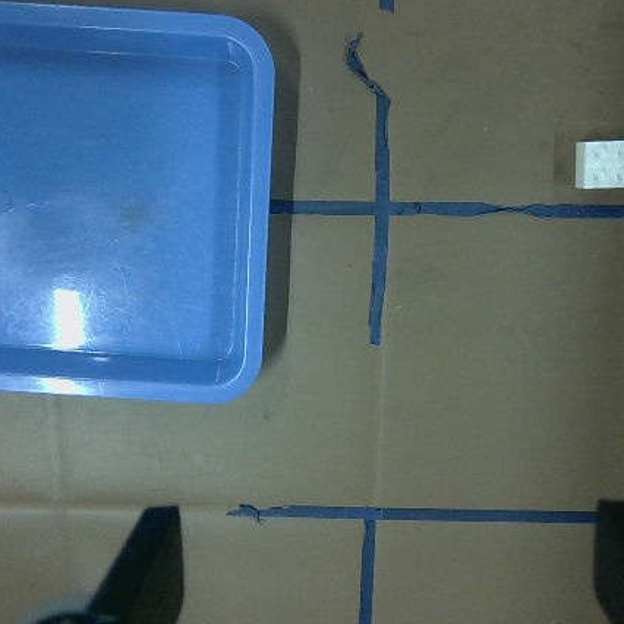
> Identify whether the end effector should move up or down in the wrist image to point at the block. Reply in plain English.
In the gripper's camera frame, the direction toward the block is up.
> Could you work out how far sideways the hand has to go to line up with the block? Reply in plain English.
The lateral shift required before the jaws line up with the block is 0.169 m to the right.
